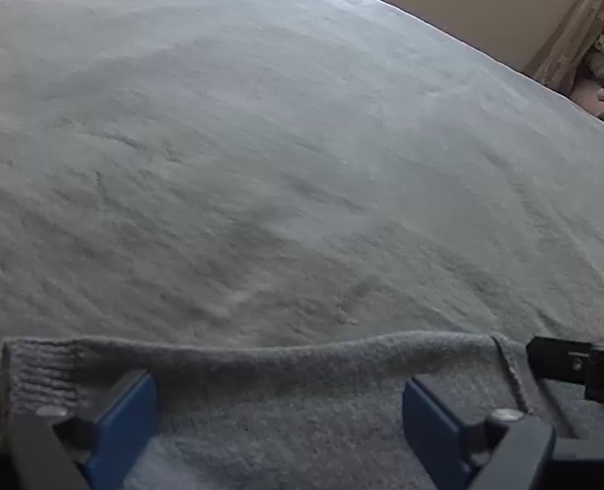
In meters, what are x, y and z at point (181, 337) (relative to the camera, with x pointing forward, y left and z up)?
(0.170, 0.034, -0.027)

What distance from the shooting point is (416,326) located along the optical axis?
22.9cm

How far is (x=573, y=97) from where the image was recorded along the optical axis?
1920 mm

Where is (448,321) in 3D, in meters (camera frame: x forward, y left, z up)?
(0.242, -0.060, -0.031)

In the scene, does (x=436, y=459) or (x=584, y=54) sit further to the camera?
(x=584, y=54)

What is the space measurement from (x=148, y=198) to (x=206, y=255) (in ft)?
0.11

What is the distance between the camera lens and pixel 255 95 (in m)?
0.37

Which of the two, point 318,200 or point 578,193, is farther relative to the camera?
point 578,193

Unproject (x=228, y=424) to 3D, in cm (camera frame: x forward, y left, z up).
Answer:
(14.9, 1.8, -4.6)

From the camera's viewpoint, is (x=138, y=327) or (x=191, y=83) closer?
(x=138, y=327)

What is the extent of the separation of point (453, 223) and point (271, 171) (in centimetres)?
11.1

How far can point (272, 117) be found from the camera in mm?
345

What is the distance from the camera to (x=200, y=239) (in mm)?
214

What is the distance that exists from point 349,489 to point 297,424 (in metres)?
0.02

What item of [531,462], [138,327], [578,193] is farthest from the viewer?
[578,193]

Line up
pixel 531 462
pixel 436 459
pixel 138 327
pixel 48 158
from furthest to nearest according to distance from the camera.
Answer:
pixel 48 158, pixel 138 327, pixel 436 459, pixel 531 462

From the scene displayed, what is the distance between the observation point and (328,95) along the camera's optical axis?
0.44 metres

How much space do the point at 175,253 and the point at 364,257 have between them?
8.7 centimetres

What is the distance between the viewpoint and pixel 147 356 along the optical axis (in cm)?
15.0

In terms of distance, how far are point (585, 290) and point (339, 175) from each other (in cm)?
16.9

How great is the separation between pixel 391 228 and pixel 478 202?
121mm

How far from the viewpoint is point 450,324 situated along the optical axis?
0.24 metres

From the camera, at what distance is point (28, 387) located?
12.6 cm
